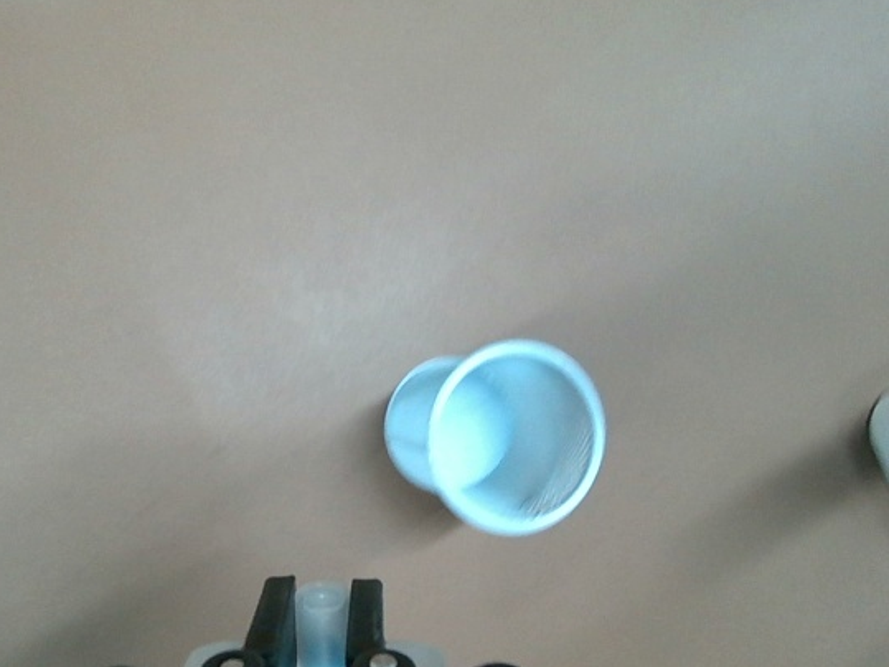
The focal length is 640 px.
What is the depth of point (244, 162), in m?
0.378
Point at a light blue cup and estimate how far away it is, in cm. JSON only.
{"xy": [498, 431], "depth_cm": 39.5}
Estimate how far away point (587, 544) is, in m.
0.413
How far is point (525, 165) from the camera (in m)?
0.412
